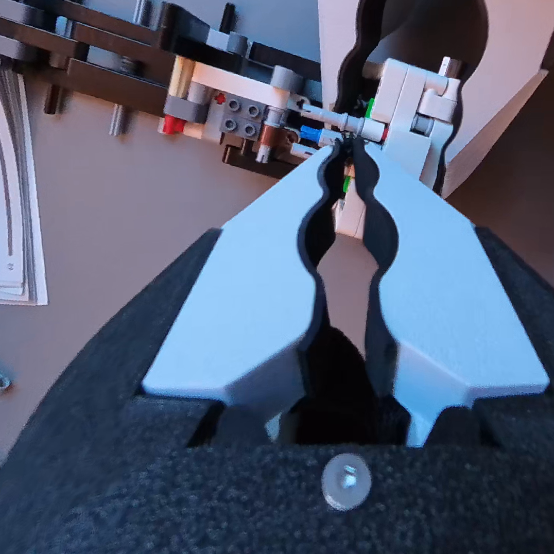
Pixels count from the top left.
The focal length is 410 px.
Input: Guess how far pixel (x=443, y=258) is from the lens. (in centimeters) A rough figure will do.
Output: 8 cm.
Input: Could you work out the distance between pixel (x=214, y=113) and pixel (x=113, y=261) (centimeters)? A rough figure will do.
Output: 11 cm.
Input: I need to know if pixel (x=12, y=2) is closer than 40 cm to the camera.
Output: Yes.
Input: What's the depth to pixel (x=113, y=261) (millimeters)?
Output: 253 mm.
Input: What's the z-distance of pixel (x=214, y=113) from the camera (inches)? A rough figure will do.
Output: 7 in.
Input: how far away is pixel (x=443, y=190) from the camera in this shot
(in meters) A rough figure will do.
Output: 0.15 m.
